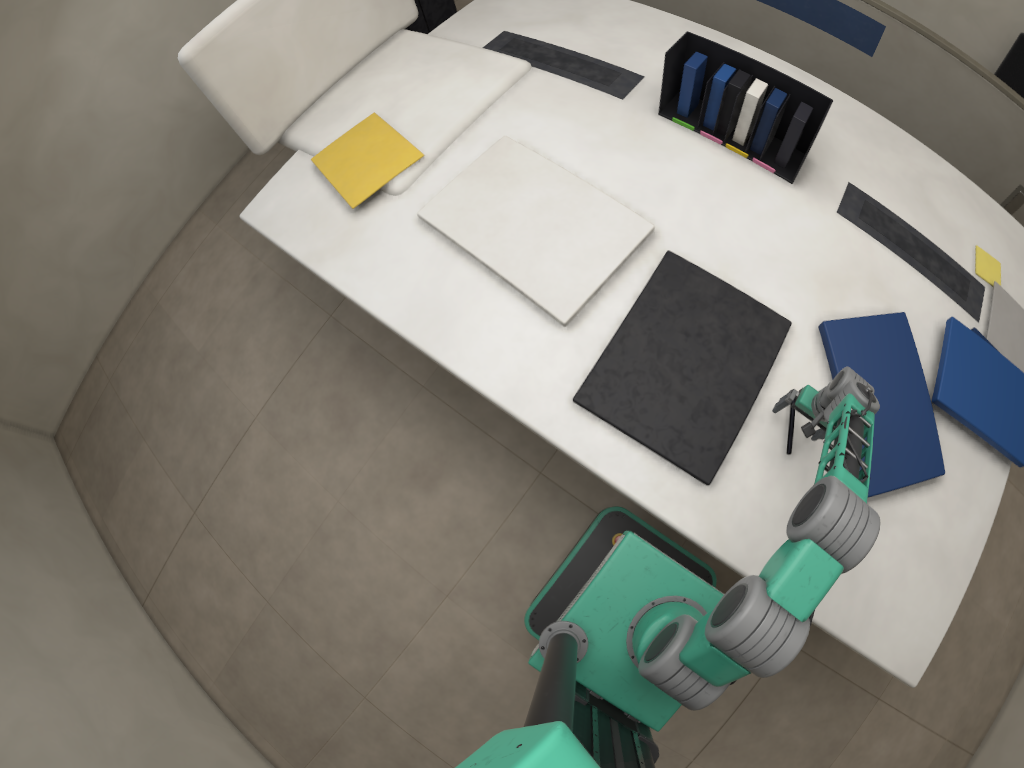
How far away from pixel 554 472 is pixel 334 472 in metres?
0.917

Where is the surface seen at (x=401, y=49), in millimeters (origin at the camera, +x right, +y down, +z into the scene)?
(-441, -1334, 1601)

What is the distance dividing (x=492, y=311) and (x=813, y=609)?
38.99 inches

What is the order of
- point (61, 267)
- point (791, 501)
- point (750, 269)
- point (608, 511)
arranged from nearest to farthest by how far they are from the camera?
point (791, 501), point (750, 269), point (608, 511), point (61, 267)

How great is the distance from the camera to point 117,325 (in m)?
2.430

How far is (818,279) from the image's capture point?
1.139 m

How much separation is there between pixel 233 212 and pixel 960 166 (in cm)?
400.1

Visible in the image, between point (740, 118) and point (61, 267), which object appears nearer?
point (740, 118)

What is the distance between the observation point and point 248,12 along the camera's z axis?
1100 mm

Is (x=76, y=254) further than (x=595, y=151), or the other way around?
(x=76, y=254)

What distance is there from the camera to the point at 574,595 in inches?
57.04

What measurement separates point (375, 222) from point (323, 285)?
96.7 cm

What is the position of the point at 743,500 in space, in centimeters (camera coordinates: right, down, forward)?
(53.6, 27.0, 102.4)

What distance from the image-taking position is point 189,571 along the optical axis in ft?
6.269

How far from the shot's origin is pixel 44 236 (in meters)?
1.710

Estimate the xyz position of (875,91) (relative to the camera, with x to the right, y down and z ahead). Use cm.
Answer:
(174.3, -140.3, 158.6)

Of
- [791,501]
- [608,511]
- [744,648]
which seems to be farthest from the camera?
[608,511]

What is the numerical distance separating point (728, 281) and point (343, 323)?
5.396ft

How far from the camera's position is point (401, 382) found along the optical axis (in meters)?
2.010

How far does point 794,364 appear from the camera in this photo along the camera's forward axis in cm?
109.0

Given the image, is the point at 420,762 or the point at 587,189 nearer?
the point at 587,189

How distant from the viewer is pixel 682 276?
1.175m

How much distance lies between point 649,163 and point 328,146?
1068mm
